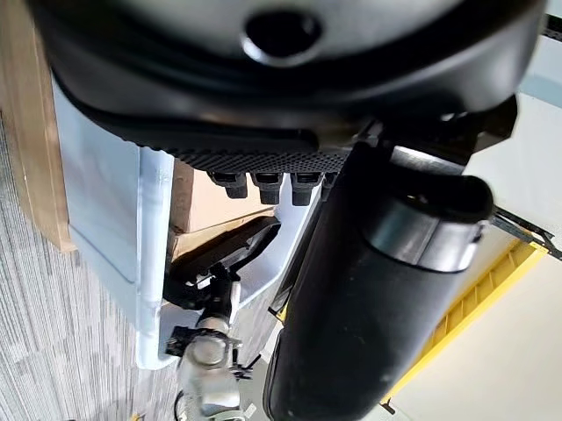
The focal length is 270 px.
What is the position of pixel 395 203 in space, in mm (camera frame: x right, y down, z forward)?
(20, -4, 53)

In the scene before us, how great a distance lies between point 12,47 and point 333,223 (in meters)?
0.591

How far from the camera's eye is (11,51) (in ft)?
1.261

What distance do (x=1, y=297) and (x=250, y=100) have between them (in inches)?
33.95

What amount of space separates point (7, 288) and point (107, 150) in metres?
0.565

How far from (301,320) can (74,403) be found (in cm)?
139.8

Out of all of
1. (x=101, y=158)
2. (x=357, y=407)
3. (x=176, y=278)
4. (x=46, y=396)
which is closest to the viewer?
(x=357, y=407)

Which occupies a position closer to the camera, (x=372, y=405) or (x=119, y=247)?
(x=372, y=405)

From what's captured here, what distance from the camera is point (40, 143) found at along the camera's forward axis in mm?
411

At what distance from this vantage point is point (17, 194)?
1.650 feet

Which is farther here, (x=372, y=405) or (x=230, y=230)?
(x=230, y=230)

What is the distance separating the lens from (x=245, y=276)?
67.1 centimetres

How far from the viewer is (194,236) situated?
45.8 cm

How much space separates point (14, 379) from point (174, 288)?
0.730m

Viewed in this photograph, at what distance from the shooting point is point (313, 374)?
0.080m

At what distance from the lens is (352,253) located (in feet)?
0.198

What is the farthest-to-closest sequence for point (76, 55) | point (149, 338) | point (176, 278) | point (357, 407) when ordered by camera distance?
point (176, 278), point (149, 338), point (357, 407), point (76, 55)

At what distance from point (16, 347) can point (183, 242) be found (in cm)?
66.4

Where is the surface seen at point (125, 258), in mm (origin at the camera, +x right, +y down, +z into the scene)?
(-217, 48, 344)

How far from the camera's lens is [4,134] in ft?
1.460

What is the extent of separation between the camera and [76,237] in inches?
17.77

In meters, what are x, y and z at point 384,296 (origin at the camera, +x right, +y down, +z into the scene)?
(0.021, 0.017, 0.062)

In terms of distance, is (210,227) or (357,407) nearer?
(357,407)
